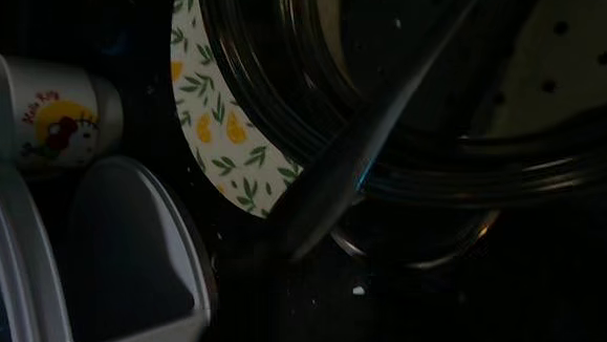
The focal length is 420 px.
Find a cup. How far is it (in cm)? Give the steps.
Location: (55, 116)
Opposite edges: (43, 170), (60, 65)
Size in pixels = sqrt((60 - 43)**2 + (170 - 65)**2) = 106 px
Physical size ~ 8.0 cm
Depth = focal length * physical size / size in pixels = 420 * 8.0 / 106 = 31.7 cm
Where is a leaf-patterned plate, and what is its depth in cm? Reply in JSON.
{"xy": [246, 167], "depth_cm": 23.8}
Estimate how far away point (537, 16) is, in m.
0.142
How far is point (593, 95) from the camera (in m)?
0.132
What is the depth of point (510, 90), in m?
0.149
